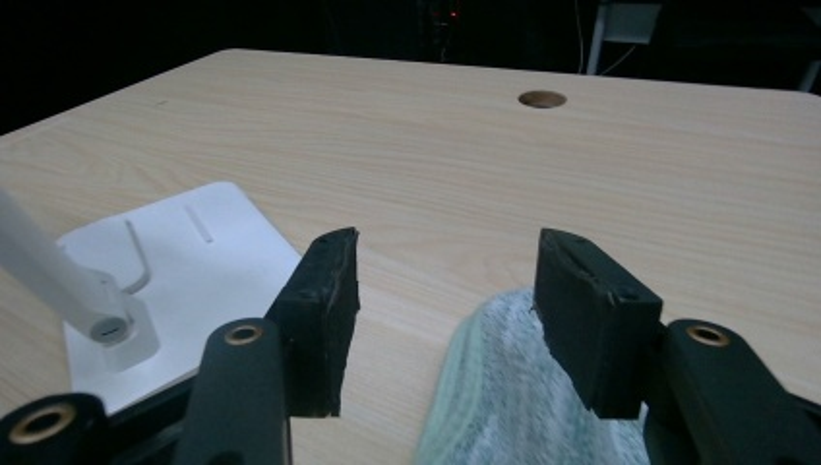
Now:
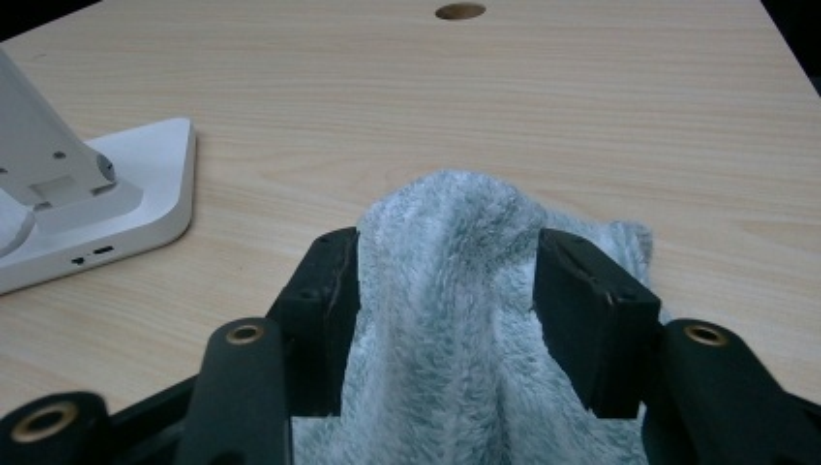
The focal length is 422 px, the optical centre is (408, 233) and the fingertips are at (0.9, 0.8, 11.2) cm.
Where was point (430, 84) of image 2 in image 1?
[520, 171]
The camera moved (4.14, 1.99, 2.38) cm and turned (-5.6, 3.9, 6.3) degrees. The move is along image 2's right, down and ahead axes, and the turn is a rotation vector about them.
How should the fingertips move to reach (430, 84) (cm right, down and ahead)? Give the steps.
Match in image 1: (520, 171)
Lens distortion: small
Without the rotation = (520, 171) rotated by (5.6, -3.9, -6.3) degrees = (482, 119)
Parallax in x = 482 − 430 = 52 px
Pixels from centre = 482 − 408 = 74 px
Depth = (focal length × move right − pixels from centre × move ahead) / parallax = (422 × 4.14 − 74 × 2.38) / 52 = (1747.08 − 176.12) / 52 = 1570.96 / 52 = 30.2 cm
Right of the camera = (x − centre x) × depth / focal length = (430 − 408) × 30.2 / 422 = 1.6 cm
Down from the camera = (y − centre y) × depth / focal length = (84 − 233) × 30.2 / 422 = -10.7 cm
From the fingertips = (right, down, depth) − fingertips = (1.6, -10.7, 30.2) − (0.9, 0.8, 11.2) = (0.7, -11.5, 19.0) cm
Would the fingertips close on that exact spot? no
